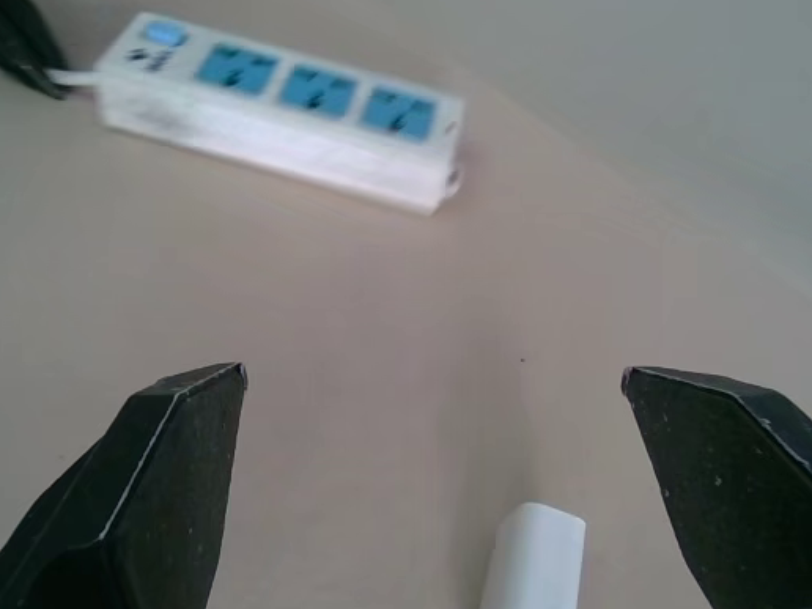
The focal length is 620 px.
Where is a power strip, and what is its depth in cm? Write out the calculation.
Position in the image: (186, 85)
Opposite edges: (101, 60), (456, 158)
Span in pixels = √((456 - 101)² + (158 - 60)²) = 368 px
Actual span ≈ 17.6 cm
Distance = focal length · actual span / span in pixels = 620 · 17.6 / 368 = 29.7 cm
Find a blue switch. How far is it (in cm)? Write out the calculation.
Position in the image: (162, 32)
Opposite edges: (144, 27), (185, 38)
Span in pixels = √((185 - 144)² + (38 - 27)²) = 42 px
Actual span ≈ 2.1 cm
Distance = focal length · actual span / span in pixels = 620 · 2.1 / 42 = 31.0 cm
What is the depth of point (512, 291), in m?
0.305
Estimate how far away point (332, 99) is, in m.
0.311
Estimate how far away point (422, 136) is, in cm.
31.0
